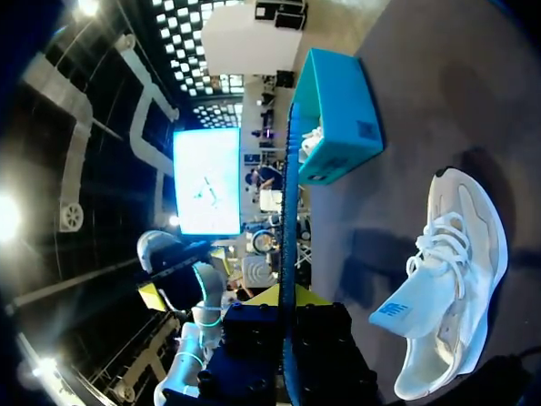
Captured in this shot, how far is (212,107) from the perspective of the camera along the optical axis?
637.6cm

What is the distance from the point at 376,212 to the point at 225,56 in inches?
236.03

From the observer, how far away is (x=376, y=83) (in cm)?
33.1

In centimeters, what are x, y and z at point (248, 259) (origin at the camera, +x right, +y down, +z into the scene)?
(-37.7, 94.7, 310.4)

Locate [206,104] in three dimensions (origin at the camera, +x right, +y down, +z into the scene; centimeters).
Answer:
(-245.6, -371.9, 626.7)

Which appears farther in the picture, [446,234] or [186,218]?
[186,218]

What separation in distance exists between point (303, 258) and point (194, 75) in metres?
6.570

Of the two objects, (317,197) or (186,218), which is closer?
(317,197)

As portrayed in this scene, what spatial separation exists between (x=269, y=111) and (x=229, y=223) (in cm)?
557.7

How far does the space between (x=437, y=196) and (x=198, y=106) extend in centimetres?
772.1

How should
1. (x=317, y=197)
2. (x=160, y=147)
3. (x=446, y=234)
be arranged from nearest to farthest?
1. (x=446, y=234)
2. (x=317, y=197)
3. (x=160, y=147)

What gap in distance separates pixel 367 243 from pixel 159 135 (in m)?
6.875

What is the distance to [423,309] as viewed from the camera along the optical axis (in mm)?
95

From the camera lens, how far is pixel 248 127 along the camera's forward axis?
642.6cm

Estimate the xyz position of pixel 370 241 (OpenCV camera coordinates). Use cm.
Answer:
(23.6, 9.0, 40.2)

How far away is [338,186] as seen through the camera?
0.591 meters

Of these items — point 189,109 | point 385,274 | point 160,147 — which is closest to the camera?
point 385,274

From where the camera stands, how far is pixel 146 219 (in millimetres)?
4977

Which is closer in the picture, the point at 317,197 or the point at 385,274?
the point at 385,274

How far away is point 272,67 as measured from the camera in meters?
4.773

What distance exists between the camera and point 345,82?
360mm

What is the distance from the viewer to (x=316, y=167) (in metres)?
0.496

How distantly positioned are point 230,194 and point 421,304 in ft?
5.703
